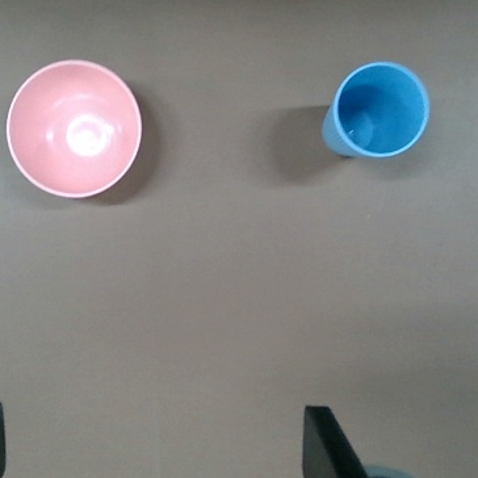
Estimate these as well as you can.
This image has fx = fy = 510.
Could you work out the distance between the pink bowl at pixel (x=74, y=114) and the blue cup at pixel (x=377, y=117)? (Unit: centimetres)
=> 32.0 cm
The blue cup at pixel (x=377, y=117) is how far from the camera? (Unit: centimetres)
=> 52.9 cm
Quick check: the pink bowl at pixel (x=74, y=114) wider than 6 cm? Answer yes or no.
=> yes
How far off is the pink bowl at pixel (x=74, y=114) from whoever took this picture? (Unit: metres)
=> 0.545 m
